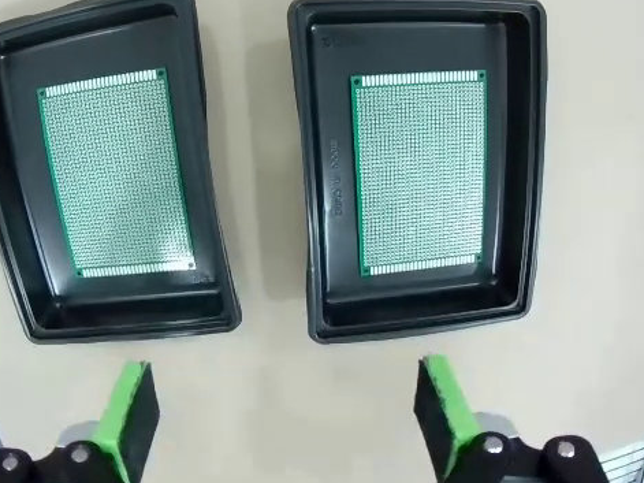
Taking depth into account, what's the distance between the point at column 528, row 190 and the point at column 196, row 304 (cm)?
Answer: 20.5 cm
distance from camera to the point at column 420, row 30 (cm)?
Answer: 25.0 cm
Is the point at column 464, row 203 or is the point at column 430, row 400 the farther one from the camera?
Answer: the point at column 464, row 203
The point at column 618, row 32 is how far from the camera (cm)?
Answer: 25.9 cm
